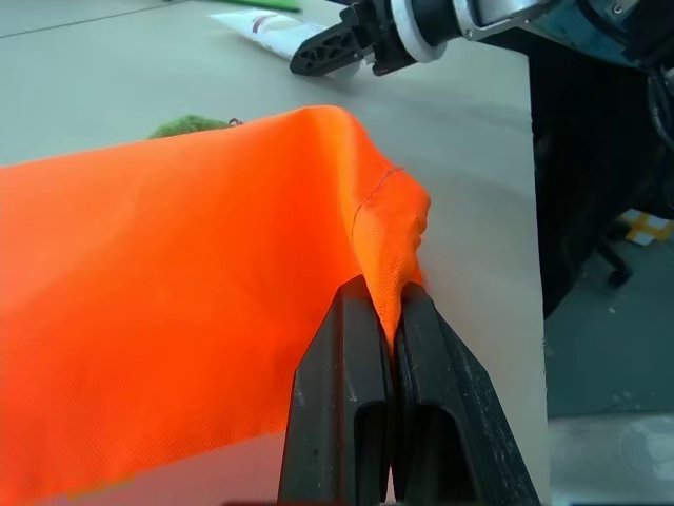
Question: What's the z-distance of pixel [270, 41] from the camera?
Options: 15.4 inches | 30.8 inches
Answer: 15.4 inches

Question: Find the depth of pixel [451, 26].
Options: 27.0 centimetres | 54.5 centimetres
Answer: 27.0 centimetres

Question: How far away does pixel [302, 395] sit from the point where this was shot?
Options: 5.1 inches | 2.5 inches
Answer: 2.5 inches

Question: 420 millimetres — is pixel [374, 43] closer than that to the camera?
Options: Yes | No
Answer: Yes

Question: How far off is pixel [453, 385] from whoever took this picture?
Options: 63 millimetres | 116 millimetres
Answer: 63 millimetres

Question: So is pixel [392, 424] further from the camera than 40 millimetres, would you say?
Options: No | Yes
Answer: Yes

